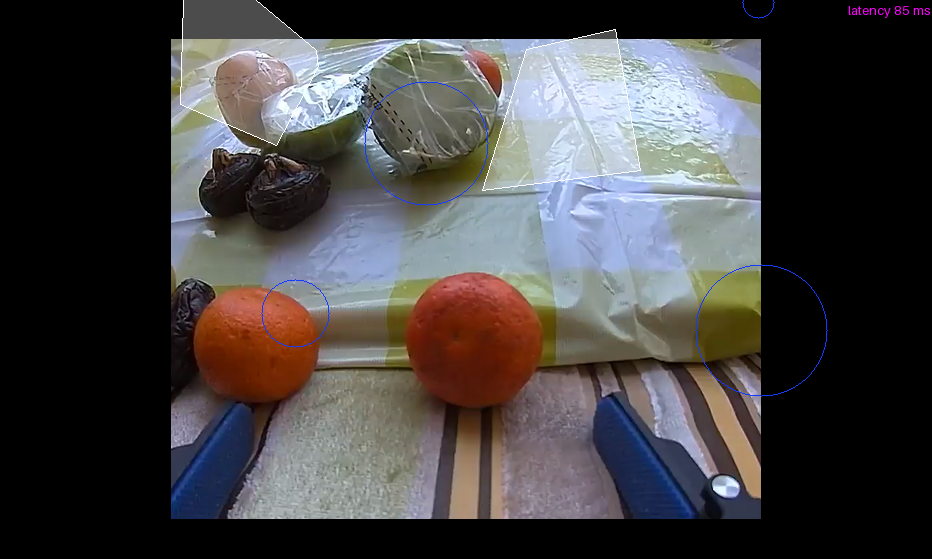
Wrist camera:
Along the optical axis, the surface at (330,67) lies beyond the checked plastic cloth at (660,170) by 119 millimeters.
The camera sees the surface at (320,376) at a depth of 124 millimeters.
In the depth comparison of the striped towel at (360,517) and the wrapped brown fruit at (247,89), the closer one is the striped towel.
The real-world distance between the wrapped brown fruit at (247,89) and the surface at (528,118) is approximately 158 millimeters.
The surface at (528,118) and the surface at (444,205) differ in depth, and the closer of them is the surface at (444,205).
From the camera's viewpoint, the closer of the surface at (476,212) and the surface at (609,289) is the surface at (609,289).
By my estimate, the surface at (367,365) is 128 millimeters from the camera.
